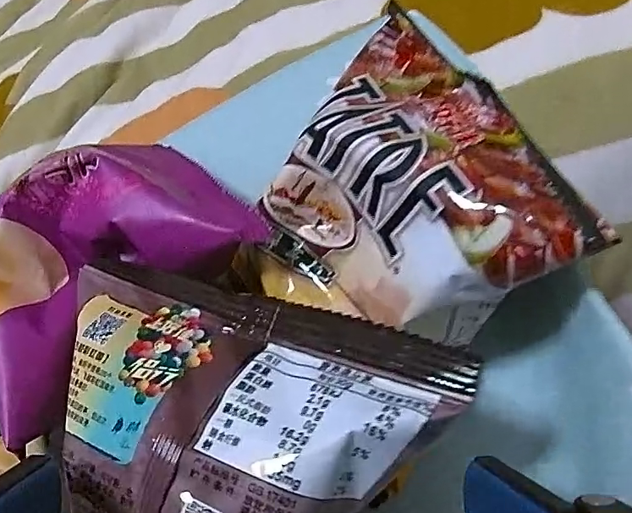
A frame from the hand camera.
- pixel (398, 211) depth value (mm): 168
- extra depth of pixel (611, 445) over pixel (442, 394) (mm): 27
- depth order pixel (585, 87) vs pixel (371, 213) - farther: pixel (585, 87)
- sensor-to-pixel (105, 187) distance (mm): 186
